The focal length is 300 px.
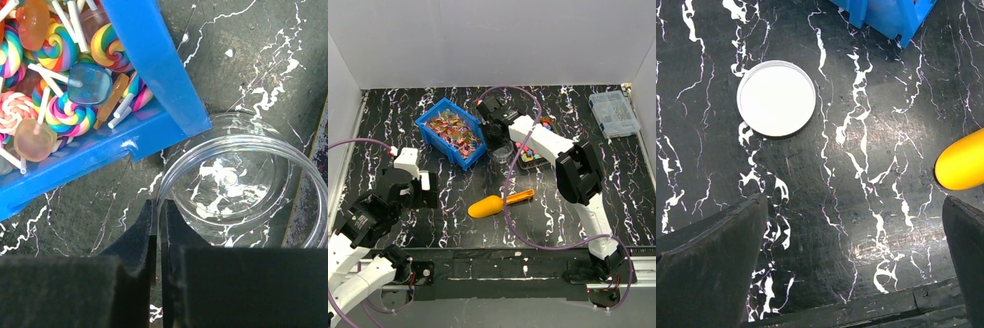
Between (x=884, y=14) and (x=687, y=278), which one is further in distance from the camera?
(x=884, y=14)

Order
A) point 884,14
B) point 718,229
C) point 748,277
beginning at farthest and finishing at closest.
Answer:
point 884,14, point 748,277, point 718,229

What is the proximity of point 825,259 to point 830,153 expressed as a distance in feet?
0.387

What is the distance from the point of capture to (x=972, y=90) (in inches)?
13.25

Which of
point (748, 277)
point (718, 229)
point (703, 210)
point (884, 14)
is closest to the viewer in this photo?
point (718, 229)

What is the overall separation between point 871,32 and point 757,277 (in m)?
0.308

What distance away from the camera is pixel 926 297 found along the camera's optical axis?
33.2 centimetres

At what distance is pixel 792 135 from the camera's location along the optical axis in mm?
341

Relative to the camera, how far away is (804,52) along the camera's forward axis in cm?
34.8

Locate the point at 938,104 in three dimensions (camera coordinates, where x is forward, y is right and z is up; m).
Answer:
(0.337, 0.141, 0.070)

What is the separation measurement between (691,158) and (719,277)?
0.868 ft

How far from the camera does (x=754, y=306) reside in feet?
1.073

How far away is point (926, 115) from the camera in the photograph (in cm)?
33.6

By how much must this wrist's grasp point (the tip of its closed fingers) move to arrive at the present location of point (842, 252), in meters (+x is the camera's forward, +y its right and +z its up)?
(0.179, 0.008, -0.079)

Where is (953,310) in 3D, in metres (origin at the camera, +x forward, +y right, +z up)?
(0.321, 0.153, -0.170)

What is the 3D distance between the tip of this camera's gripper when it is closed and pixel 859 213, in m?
0.188

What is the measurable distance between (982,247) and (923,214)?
0.243m

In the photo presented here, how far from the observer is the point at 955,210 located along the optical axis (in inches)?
4.85

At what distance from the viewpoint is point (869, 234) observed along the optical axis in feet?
1.076

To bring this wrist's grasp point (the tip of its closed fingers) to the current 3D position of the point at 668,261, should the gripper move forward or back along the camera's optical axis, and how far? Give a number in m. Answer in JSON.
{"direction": "back", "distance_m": 0.070}

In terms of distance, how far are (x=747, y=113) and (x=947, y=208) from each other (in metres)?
0.259

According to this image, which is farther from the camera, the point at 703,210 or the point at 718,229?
the point at 703,210

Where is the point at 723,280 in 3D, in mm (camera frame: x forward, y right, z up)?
(107, -33, -41)

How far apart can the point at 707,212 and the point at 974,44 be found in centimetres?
36.9

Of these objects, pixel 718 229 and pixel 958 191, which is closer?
pixel 718 229

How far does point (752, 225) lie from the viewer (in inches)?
5.28

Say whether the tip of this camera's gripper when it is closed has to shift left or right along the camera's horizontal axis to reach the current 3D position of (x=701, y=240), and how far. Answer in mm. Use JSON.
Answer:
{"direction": "left", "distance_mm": 53}
